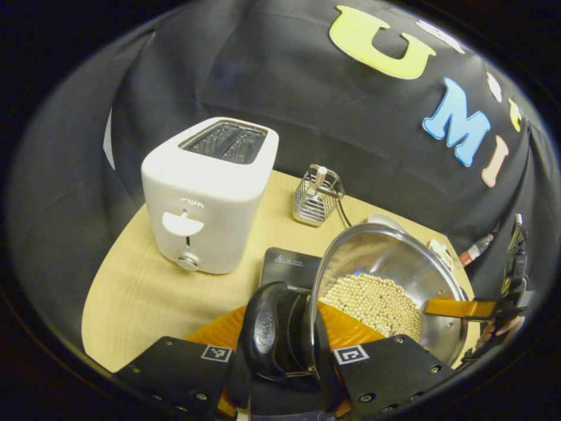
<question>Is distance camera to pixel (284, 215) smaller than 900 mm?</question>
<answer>Yes.</answer>
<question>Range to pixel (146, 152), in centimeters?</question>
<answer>The z-distance from the camera to pixel (146, 152) is 48.2 cm.</answer>
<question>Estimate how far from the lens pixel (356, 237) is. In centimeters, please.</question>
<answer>The estimated depth of pixel (356, 237) from the camera is 20.8 cm.</answer>
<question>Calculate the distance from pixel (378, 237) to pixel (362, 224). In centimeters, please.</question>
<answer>The distance from pixel (378, 237) to pixel (362, 224) is 5.1 cm.</answer>
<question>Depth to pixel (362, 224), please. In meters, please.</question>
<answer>In this image, the depth of pixel (362, 224) is roughly 0.201 m.</answer>
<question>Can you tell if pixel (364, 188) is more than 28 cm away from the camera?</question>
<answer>Yes.</answer>
